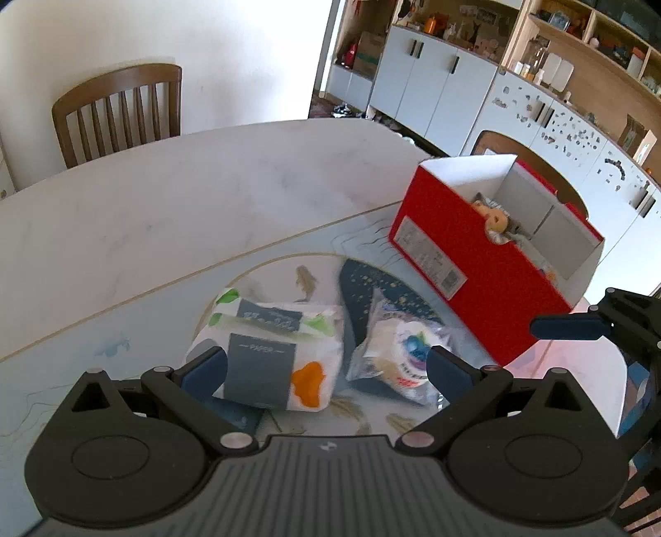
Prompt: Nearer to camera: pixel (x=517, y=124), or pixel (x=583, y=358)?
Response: Pixel (x=583, y=358)

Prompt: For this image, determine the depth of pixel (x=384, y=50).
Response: Around 1.985 m

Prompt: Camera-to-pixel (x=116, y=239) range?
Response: Around 0.271 m

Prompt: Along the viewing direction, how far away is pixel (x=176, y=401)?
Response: Around 0.071 m

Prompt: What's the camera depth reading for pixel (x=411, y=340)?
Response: Around 0.221 m

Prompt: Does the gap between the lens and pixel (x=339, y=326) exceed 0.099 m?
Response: Yes

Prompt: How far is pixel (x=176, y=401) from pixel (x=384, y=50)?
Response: Around 2.704 m

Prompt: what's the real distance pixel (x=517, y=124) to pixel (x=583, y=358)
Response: Around 1.801 m

